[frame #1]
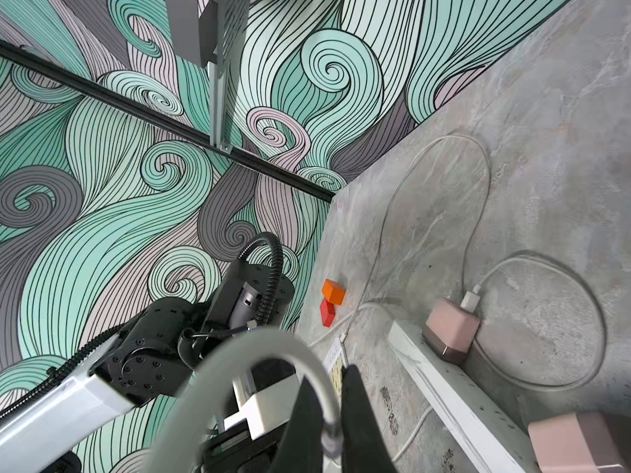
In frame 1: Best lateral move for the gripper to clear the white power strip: left.
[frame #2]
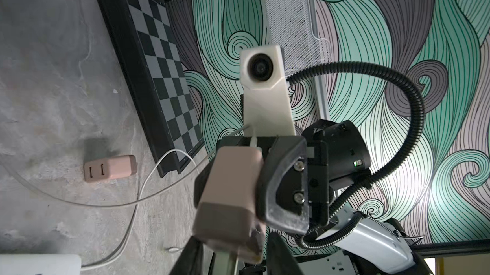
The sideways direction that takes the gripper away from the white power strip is right.
